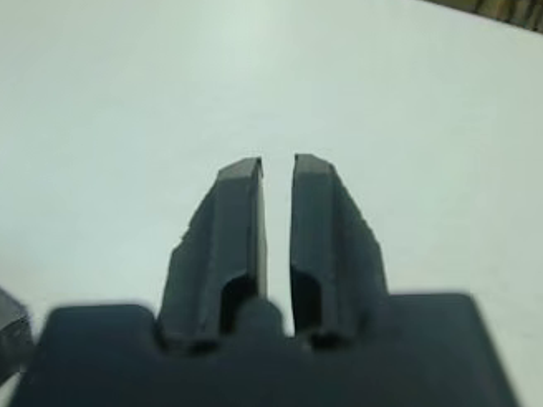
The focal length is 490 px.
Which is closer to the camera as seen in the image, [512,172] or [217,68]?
[512,172]

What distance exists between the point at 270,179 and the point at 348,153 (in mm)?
62

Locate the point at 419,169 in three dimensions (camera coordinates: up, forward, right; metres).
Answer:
(0.022, 0.311, 0.094)

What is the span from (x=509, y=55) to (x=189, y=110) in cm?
32.3

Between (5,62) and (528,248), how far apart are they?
14.55 inches

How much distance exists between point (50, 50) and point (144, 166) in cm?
16.6

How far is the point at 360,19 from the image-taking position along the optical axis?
498 millimetres

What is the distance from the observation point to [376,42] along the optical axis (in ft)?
1.506

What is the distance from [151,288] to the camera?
0.220 metres

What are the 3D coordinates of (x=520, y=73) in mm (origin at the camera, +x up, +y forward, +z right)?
(117, 437, 224)

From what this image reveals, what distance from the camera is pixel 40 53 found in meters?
0.373

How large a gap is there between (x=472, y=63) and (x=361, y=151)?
0.198 metres

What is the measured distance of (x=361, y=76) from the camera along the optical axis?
39.9 centimetres

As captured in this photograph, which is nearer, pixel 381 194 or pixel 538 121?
pixel 381 194

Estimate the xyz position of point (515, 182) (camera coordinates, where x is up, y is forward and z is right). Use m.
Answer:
(0.013, 0.311, 0.155)

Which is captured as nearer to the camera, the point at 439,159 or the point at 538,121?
the point at 439,159

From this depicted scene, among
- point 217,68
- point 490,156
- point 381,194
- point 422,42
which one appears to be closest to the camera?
point 381,194

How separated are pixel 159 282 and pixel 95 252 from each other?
3.6cm

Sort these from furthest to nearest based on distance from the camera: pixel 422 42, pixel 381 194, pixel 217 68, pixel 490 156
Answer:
pixel 422 42
pixel 217 68
pixel 490 156
pixel 381 194

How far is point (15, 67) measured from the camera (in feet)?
1.159

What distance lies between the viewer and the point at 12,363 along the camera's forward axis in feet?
0.592

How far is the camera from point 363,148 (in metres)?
0.322

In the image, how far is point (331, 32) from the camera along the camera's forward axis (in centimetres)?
46.2
